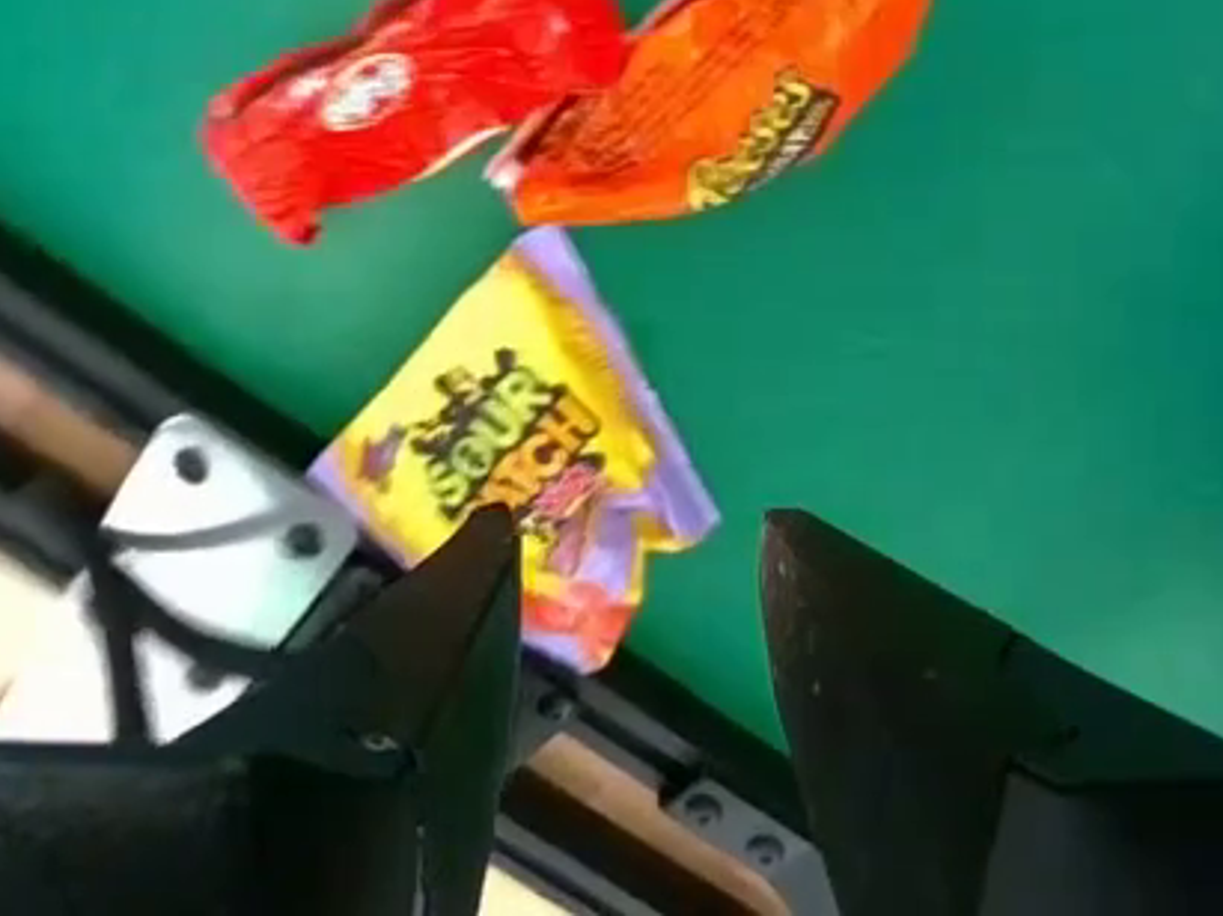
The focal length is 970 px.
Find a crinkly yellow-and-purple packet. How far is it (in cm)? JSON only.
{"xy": [516, 420], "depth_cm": 19.9}
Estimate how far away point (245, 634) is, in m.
0.23
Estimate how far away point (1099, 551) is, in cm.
21.7
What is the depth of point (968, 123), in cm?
18.2
